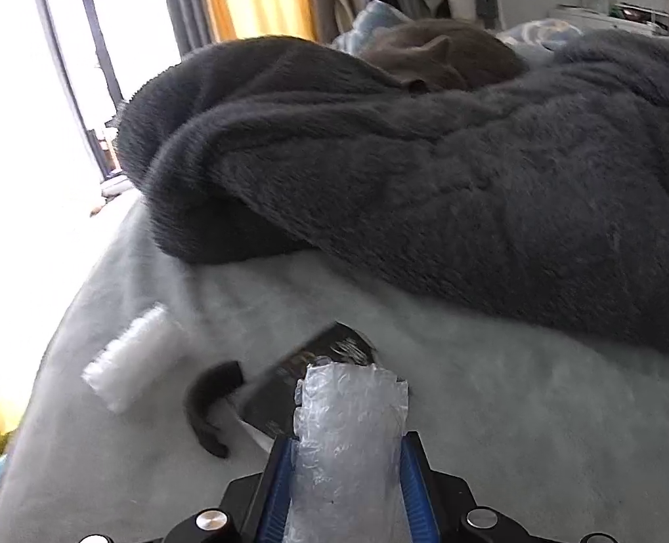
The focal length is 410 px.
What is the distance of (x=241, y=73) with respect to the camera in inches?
12.56

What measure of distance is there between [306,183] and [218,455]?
0.160m

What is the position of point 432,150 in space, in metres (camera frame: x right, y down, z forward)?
(0.065, -0.084, 0.261)

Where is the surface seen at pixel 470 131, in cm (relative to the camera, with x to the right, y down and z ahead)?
(9.5, -10.4, 26.8)

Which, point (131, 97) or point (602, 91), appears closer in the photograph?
point (602, 91)

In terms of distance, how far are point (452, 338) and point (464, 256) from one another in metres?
0.047

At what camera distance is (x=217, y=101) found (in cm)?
31.2

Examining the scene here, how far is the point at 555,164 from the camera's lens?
214 millimetres

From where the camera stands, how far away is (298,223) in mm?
251

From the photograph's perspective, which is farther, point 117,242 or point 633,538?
point 117,242

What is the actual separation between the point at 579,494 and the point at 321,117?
0.257 m

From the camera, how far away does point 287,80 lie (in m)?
0.323

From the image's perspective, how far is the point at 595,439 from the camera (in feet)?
0.479

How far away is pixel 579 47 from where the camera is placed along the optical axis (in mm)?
312

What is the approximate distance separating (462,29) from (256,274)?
43.5 centimetres

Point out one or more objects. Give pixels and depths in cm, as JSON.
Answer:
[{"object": "charcoal fleece blanket", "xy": [479, 192], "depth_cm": 22.2}, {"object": "pale grey-green plush bedspread", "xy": [545, 454], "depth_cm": 14.6}]

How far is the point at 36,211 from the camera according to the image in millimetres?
1422

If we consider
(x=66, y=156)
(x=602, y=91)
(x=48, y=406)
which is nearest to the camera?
(x=48, y=406)
